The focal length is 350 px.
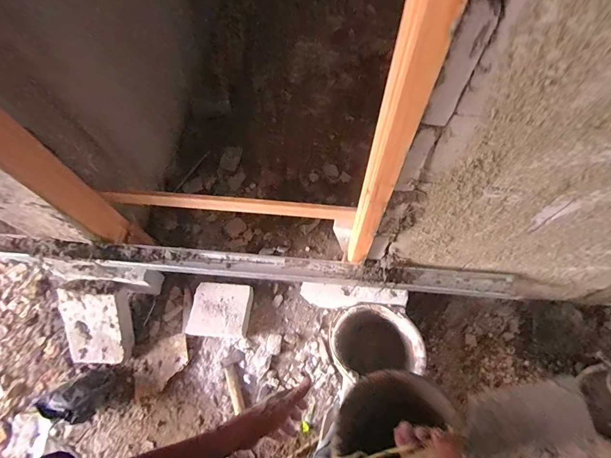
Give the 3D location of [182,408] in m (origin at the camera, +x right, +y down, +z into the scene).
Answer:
(-0.411, 0.612, 1.231)

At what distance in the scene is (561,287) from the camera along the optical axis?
1.14 m

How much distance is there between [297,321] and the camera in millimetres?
1334

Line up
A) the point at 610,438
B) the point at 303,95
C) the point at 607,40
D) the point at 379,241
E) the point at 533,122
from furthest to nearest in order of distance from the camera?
the point at 303,95
the point at 610,438
the point at 379,241
the point at 533,122
the point at 607,40

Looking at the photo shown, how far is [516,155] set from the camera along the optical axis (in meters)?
0.59

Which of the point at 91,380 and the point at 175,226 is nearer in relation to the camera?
the point at 91,380

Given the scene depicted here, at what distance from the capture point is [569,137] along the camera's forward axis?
53.0 cm

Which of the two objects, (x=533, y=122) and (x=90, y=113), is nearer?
(x=533, y=122)

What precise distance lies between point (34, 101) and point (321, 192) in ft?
3.35

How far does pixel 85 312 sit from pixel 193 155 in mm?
761

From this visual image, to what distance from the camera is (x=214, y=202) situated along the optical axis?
1.08m

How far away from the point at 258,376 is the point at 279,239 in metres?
0.54

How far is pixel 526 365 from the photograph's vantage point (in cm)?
123.5

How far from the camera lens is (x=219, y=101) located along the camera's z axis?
174.7 cm

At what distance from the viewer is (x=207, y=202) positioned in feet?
3.55

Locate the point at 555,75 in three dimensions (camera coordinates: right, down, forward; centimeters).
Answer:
(33.5, -20.5, 43.5)

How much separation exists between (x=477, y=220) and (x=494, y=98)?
0.39 m

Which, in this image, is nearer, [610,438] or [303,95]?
[610,438]

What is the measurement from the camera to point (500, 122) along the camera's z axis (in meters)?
0.53

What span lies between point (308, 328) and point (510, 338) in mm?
779

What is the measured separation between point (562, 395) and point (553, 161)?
1.03 m

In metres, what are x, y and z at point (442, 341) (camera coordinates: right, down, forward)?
(0.527, 0.429, 1.288)

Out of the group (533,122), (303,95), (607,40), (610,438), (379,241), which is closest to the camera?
(607,40)
